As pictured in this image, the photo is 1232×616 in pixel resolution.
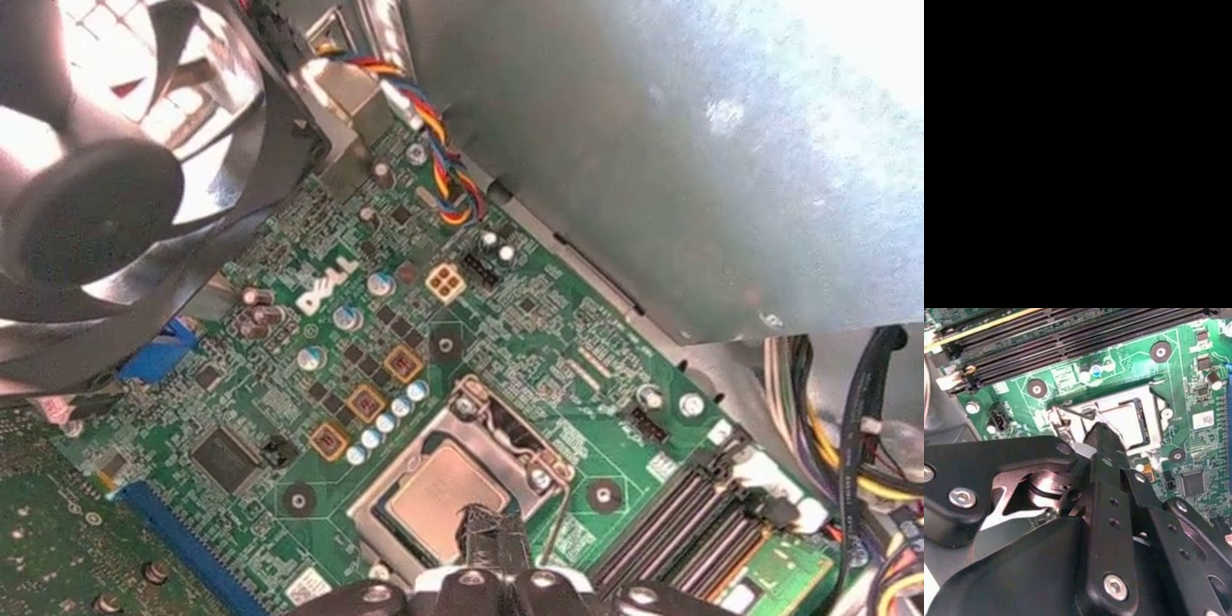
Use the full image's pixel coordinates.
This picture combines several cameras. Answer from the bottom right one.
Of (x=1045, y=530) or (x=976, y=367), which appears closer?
(x=1045, y=530)

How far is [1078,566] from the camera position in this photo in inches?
2.81

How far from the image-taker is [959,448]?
8.8cm

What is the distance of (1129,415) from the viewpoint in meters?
0.186

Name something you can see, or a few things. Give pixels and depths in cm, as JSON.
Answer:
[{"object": "cpu", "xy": [1131, 422], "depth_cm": 19.0}]

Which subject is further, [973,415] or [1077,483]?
[973,415]

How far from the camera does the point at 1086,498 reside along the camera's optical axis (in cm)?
9.7

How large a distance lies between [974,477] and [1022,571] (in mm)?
29

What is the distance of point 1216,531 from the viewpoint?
0.110 m

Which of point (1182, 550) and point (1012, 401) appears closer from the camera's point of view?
point (1182, 550)

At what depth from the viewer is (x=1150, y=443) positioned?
0.653 ft

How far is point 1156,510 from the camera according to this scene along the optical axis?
0.100 metres

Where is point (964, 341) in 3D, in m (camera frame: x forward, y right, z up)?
(0.160, -0.062, 0.065)

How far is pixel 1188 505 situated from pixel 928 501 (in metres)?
0.097

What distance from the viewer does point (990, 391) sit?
18.5 cm

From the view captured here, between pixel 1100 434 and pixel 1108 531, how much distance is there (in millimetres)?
77

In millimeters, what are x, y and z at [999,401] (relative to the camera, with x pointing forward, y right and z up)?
(188, -50, 38)

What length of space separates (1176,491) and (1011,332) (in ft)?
0.537
